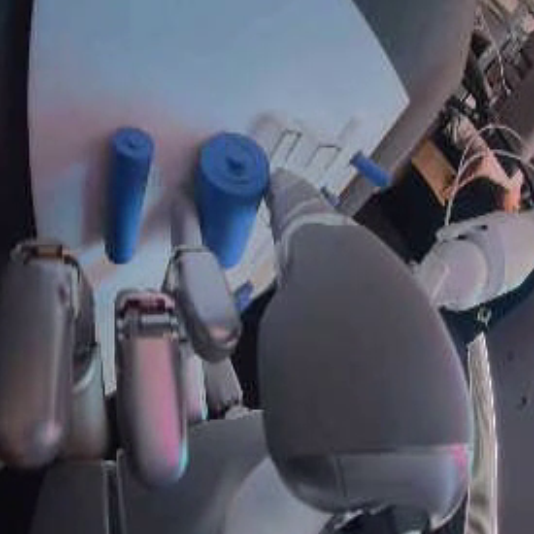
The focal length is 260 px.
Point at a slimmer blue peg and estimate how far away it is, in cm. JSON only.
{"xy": [127, 193], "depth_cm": 8.2}
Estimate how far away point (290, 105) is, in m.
0.132
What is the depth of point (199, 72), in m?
0.083
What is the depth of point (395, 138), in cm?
37.0
